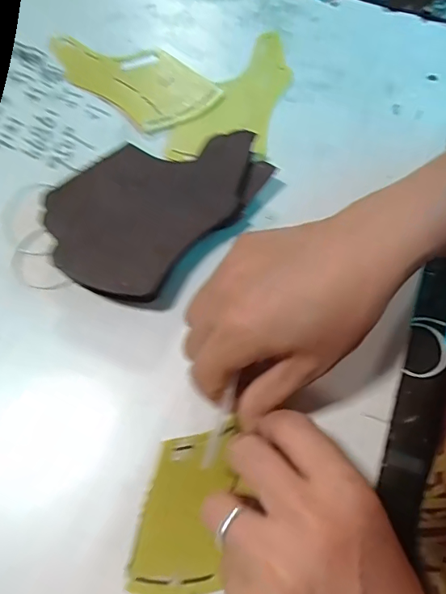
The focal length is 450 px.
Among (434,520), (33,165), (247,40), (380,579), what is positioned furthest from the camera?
(247,40)

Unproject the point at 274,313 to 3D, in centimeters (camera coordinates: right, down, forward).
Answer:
(2.4, 0.8, 21.2)

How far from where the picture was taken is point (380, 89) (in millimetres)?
380

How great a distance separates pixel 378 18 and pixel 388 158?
164 millimetres

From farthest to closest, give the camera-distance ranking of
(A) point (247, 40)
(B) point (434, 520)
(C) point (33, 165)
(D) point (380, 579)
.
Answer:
(A) point (247, 40) > (C) point (33, 165) > (B) point (434, 520) > (D) point (380, 579)

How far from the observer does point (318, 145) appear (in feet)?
1.182

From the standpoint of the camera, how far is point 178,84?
37.3 centimetres

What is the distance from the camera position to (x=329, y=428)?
27.7cm

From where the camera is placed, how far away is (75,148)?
353 mm

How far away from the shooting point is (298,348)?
8.43 inches

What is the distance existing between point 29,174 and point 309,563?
314mm

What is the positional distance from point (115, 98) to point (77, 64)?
5.1cm

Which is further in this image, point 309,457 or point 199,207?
point 199,207

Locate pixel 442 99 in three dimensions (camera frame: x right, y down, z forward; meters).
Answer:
(0.183, -0.165, 0.376)

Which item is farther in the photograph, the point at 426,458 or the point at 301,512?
the point at 426,458

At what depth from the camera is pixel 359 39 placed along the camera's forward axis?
402 millimetres

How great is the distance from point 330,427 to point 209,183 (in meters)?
0.181

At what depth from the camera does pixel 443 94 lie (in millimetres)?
379

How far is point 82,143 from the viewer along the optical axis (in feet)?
1.165

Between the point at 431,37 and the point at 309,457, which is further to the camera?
the point at 431,37

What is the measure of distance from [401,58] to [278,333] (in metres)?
0.316

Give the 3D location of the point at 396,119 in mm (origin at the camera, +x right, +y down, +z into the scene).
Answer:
(142, -145, 370)

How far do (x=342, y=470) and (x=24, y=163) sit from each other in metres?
0.309
